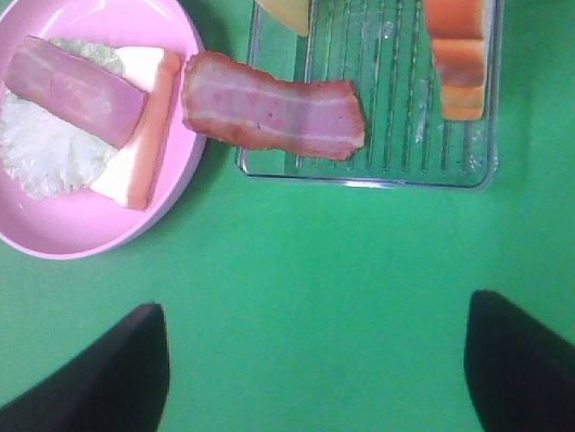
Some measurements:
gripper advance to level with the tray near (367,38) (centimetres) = 24
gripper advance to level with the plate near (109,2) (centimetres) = 33
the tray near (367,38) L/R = right
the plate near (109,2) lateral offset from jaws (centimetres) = 14 left
